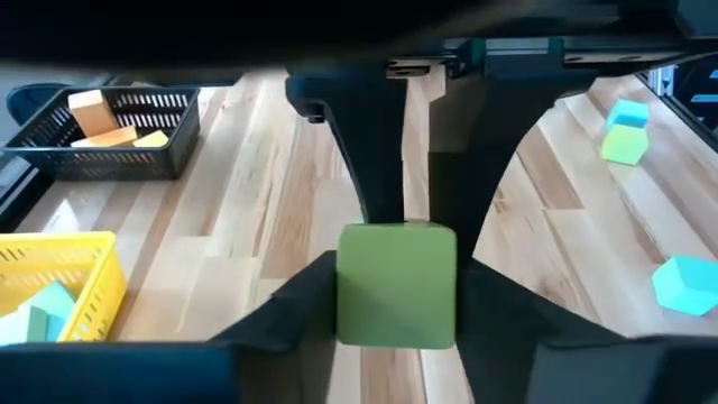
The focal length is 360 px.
Operator: If you guide a person sharing the camera's view toward the black bin at (153,108) by clock directions, with 12 straight ahead, is it closer to 9 o'clock or 3 o'clock?
Robot: 9 o'clock.
Operator: Suppose the yellow bin at (43,258) and a cup placed at the exact middle of the image trade positions. Which way does the cup travel, right or left?
Robot: Left.
